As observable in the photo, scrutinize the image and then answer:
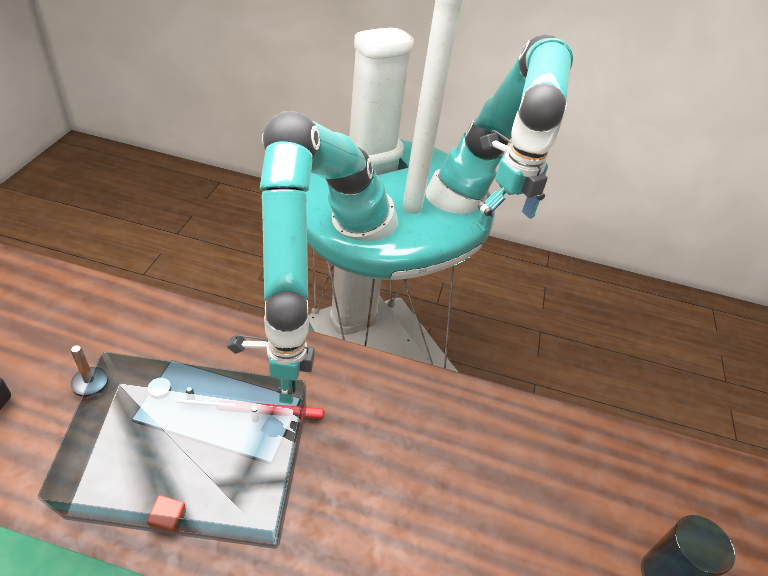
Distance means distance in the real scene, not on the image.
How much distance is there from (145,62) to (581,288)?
224.8 centimetres

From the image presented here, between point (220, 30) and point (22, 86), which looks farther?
point (22, 86)

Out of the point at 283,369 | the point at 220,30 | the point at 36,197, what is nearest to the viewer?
the point at 283,369

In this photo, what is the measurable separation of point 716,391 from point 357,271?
1.72m

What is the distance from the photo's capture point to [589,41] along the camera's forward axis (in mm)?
2176

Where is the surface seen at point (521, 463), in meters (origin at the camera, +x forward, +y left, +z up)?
(1.208, -0.279, -0.357)

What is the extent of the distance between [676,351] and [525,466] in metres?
1.59

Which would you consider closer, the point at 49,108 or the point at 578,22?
the point at 578,22

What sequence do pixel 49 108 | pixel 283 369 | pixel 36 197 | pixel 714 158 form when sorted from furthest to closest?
1. pixel 49 108
2. pixel 36 197
3. pixel 714 158
4. pixel 283 369

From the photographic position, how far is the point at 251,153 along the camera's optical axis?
9.614 feet

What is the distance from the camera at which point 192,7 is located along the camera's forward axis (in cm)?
249.4

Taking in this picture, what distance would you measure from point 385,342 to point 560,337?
32.72 inches

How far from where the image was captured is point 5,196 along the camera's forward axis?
8.906 feet

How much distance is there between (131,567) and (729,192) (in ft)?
8.12

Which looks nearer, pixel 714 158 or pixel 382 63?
pixel 382 63

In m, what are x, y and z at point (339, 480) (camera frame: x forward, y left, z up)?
(1.141, 0.085, -0.369)

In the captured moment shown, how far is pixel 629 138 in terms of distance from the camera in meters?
2.38

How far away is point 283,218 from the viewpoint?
93.6cm

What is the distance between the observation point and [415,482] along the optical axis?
1.16 meters

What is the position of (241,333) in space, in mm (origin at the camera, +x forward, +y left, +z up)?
(1366, 327, -105)

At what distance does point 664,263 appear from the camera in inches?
107.59

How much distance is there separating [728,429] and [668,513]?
1298 mm

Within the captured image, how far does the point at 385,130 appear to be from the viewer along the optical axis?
1544 millimetres
